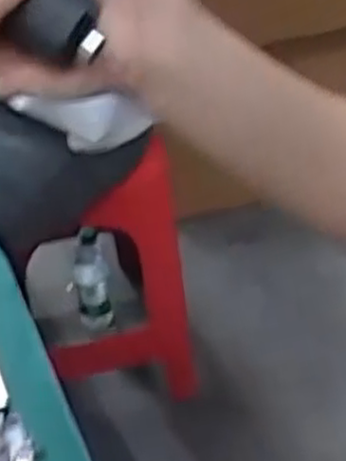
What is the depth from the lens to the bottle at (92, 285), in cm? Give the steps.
Edges: (84, 227), (97, 331)
Actual size parallel to the image plane ~ 19.5 cm
Apparent size = sqrt((97 - 84)**2 + (331 - 227)**2) = 105 px
Focal length ~ 760 px
Depth = focal length * actual size / apparent size = 760 * 19.5 / 105 = 141.1 cm
